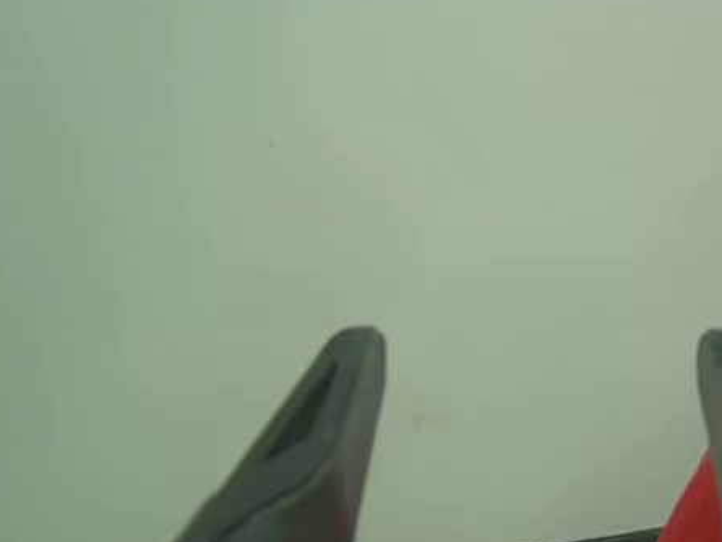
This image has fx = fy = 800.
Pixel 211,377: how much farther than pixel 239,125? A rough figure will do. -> 0.07 metres
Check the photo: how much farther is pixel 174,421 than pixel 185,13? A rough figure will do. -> 0.11 metres
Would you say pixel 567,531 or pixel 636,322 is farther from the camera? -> Pixel 567,531
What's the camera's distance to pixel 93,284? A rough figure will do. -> 0.50 metres
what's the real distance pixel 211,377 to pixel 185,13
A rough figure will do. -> 0.23 metres
